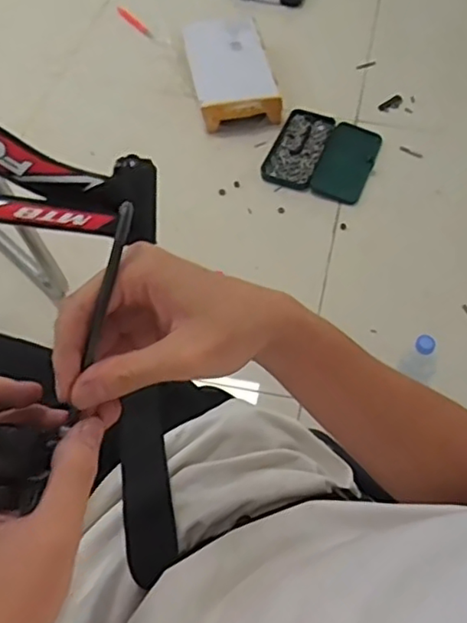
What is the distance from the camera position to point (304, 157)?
1460mm

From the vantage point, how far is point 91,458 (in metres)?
0.304

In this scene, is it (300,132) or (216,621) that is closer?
(216,621)

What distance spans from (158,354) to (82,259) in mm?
958

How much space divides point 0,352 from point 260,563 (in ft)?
0.974

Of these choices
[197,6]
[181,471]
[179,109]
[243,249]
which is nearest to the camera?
[181,471]

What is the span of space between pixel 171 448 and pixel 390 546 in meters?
0.198

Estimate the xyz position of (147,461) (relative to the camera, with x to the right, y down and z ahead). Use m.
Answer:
(-0.059, 0.106, 0.442)

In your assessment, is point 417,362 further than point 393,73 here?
No

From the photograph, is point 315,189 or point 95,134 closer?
point 315,189

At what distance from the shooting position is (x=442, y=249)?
1.281m

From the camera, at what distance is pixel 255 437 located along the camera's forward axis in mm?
473

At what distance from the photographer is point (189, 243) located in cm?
134.4

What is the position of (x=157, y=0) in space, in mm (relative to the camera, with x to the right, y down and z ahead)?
(-210, -882, 1769)

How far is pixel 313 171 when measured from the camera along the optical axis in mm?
1412

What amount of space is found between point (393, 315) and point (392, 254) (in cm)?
14.6

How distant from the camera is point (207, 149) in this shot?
4.869 ft

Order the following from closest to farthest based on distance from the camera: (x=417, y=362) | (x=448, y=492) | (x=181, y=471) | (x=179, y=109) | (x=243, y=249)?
(x=448, y=492)
(x=181, y=471)
(x=417, y=362)
(x=243, y=249)
(x=179, y=109)

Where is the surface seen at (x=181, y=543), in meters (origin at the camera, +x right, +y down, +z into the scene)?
(-0.031, 0.143, 0.386)

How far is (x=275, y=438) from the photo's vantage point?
0.484 m

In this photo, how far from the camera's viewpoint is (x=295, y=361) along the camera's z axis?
14.51 inches

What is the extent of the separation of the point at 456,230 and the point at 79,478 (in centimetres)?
121.3

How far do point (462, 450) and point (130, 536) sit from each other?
21.7 centimetres
